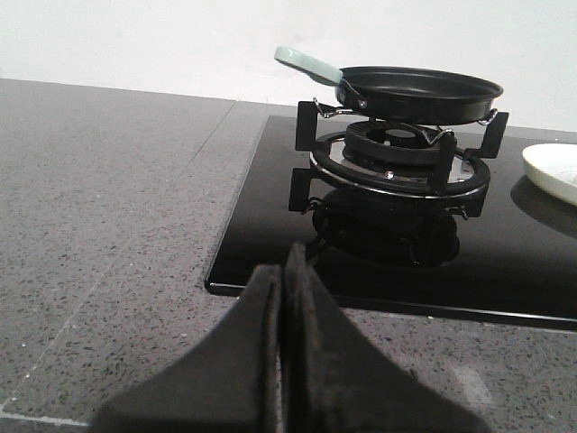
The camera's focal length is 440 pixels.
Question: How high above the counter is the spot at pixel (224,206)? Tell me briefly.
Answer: Its height is 0 mm.

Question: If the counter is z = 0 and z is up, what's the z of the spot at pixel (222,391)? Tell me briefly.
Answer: It's 104 mm up.

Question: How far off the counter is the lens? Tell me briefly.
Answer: It's 154 mm up.

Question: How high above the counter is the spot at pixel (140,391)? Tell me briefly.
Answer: Its height is 104 mm.

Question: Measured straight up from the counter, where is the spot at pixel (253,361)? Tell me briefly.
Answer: Its height is 101 mm.

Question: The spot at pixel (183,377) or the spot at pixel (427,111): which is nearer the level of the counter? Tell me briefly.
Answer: It's the spot at pixel (427,111).

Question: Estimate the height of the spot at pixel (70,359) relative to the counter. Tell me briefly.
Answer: Its height is 0 mm.

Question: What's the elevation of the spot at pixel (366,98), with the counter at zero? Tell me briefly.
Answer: Its height is 80 mm.

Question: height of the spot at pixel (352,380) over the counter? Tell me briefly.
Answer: It's 103 mm up.

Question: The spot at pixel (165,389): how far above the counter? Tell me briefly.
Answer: Its height is 104 mm.

